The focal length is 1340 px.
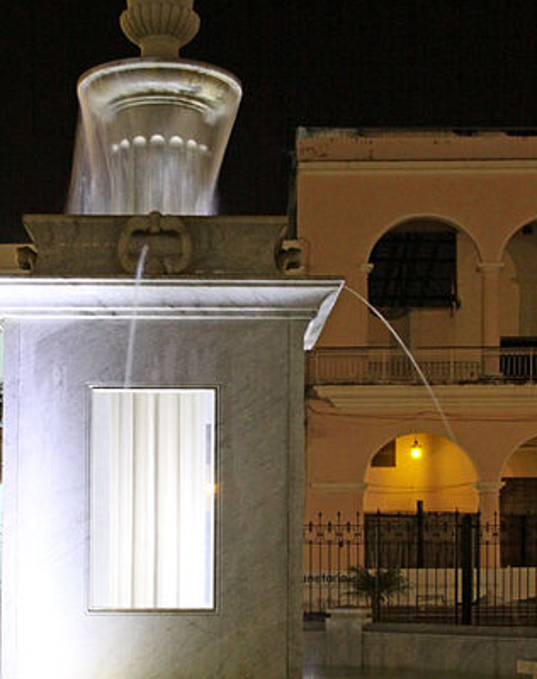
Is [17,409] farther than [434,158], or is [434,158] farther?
[434,158]

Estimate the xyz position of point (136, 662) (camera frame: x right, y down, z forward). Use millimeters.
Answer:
(-780, 1916, 7936)

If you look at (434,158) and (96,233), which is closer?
(96,233)

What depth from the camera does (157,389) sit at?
26.5ft

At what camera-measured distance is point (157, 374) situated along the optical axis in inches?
318

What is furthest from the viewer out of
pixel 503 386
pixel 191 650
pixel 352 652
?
pixel 503 386

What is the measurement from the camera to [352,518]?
91.8ft

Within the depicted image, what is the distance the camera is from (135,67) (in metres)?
9.18

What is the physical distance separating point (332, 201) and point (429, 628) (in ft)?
57.4

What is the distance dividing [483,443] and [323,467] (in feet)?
10.9

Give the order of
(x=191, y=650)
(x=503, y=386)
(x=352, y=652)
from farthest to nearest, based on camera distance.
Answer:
(x=503, y=386), (x=352, y=652), (x=191, y=650)

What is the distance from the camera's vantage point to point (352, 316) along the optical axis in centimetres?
2840

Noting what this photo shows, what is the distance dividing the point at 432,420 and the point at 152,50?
19.4 metres

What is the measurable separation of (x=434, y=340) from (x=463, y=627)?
20.2m

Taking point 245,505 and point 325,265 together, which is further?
point 325,265

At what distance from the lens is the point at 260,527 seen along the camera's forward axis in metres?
8.04

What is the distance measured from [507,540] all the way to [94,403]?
2378cm

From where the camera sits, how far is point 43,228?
26.4ft

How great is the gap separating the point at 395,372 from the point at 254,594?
827 inches

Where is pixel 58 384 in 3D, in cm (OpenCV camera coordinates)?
(-127, 27, 807)

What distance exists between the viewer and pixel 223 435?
26.6 ft

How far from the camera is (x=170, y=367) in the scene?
8088mm

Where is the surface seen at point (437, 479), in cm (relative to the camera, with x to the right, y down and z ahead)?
(399, 331, 3189)
